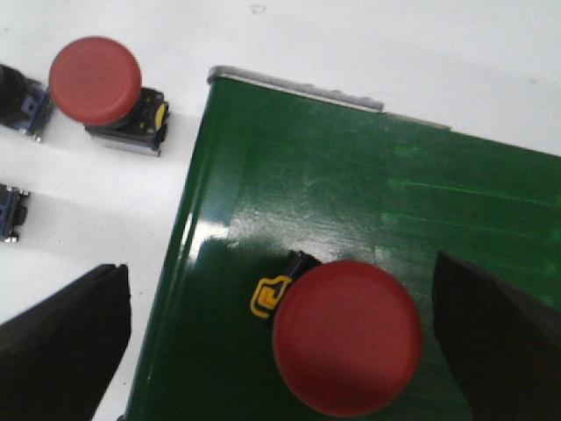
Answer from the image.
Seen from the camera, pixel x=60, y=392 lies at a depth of 7 centimeters.
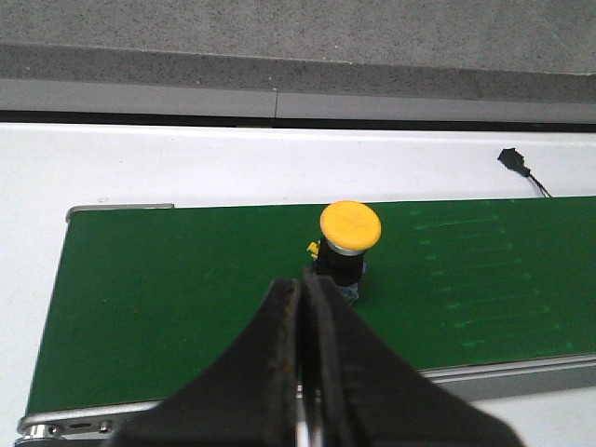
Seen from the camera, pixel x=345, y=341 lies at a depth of 8 centimeters.
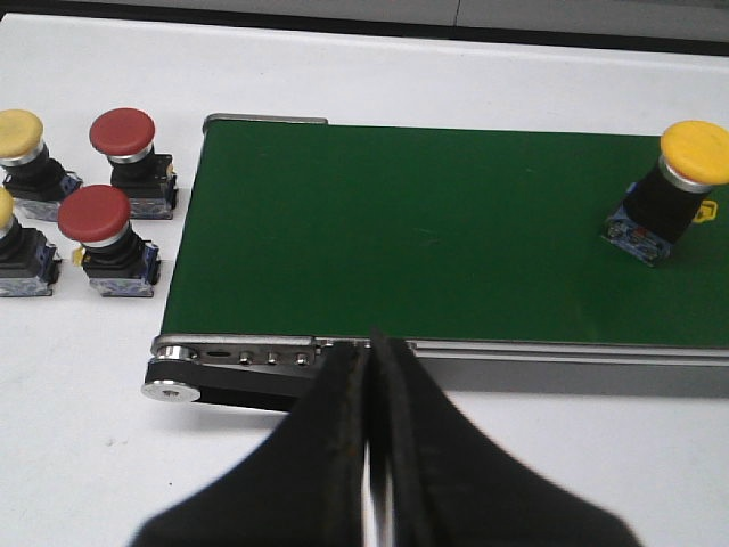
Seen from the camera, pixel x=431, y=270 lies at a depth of 31 centimeters.
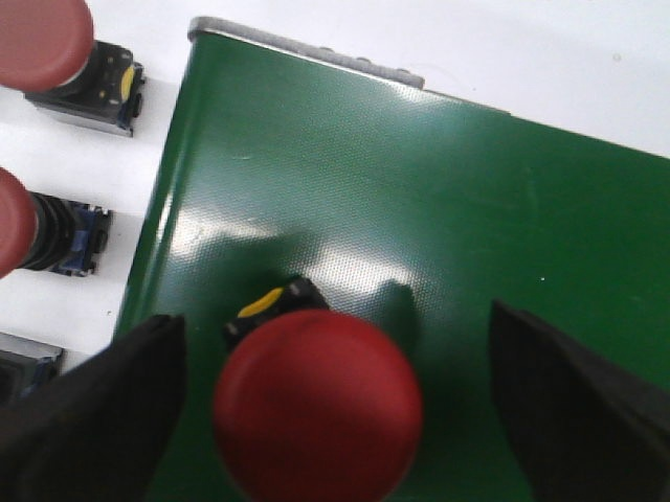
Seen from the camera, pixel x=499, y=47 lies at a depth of 26 centimeters.
